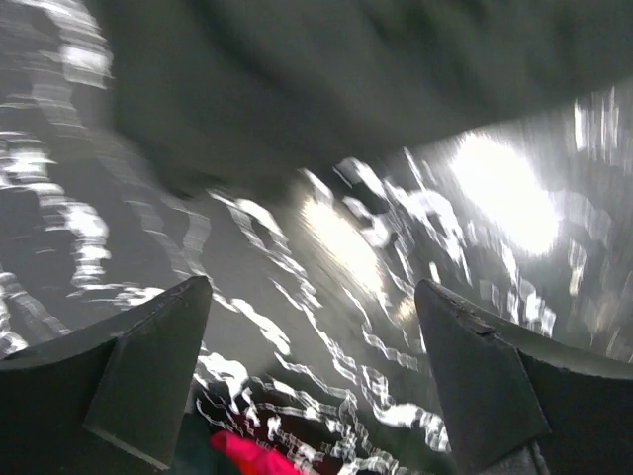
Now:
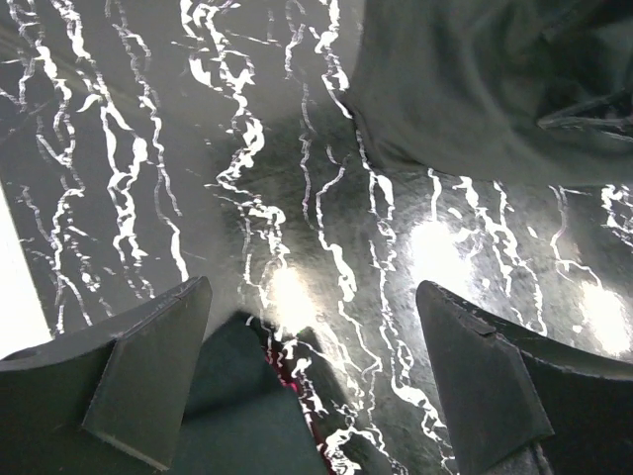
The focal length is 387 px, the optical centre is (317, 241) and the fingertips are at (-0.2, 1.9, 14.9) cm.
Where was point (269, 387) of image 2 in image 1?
out of view
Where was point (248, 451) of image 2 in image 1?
out of view
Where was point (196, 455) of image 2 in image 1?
out of view
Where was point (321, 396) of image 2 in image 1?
[311, 442]
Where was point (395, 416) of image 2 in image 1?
[392, 435]
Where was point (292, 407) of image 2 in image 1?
out of view
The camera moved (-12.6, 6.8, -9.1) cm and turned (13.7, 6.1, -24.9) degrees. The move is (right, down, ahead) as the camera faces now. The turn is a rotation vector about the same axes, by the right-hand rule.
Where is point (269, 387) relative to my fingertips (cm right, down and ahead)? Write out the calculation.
Match in image 1: out of view, so can't triangulate
Depth ≈ 29.8 cm
Right of the camera = (x − centre x) × depth ÷ focal length = (269 − 317) × 29.8 ÷ 387 = -3.7 cm
Down from the camera = (y − centre y) × depth ÷ focal length = (387 − 241) × 29.8 ÷ 387 = 11.2 cm
From the fingertips = (right, down, depth) − fingertips = (-3.7, 11.2, 29.8) − (-0.2, 1.9, 14.9) = (-3.5, 9.3, 14.9) cm
Is that point where the fingertips would close? no
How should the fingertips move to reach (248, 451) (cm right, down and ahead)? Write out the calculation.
Match in image 1: out of view, so can't triangulate
Depth ≈ 27.5 cm
Right of the camera ≈ -5.0 cm
Down from the camera ≈ 15.1 cm
From the fingertips = (right, down, depth) − fingertips = (-5.0, 15.1, 27.5) − (-0.2, 1.9, 14.9) = (-4.8, 13.2, 12.6) cm
Is that point where the fingertips would close? no
